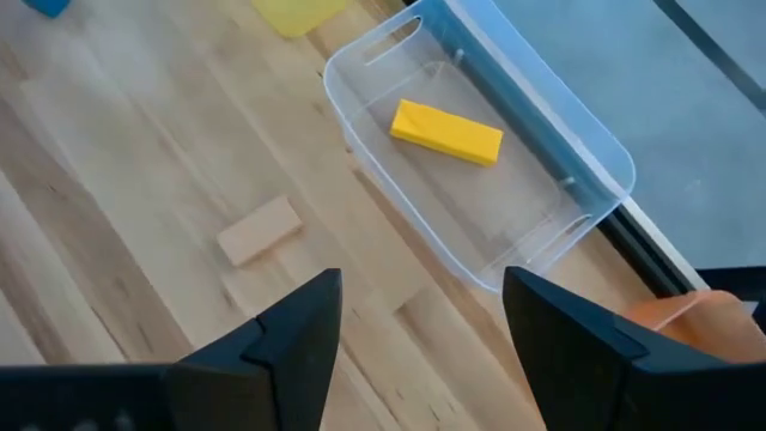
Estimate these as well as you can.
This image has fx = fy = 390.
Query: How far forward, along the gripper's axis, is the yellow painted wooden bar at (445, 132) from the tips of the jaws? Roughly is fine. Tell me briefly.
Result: The yellow painted wooden bar at (445, 132) is 23 centimeters ahead.
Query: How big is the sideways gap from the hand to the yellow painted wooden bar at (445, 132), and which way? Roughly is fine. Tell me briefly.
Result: It's 4 centimeters to the right.
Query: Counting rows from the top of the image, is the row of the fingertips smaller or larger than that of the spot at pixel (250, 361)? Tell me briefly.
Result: The row number is smaller for the fingertips.
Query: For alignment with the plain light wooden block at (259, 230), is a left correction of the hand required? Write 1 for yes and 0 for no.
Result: 1
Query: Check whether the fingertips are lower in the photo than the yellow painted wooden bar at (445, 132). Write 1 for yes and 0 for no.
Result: 1.
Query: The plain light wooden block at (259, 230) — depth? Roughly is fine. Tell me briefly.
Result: It's about 30 centimeters away.
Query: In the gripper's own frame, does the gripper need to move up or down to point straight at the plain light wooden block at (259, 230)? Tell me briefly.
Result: Move the gripper down.
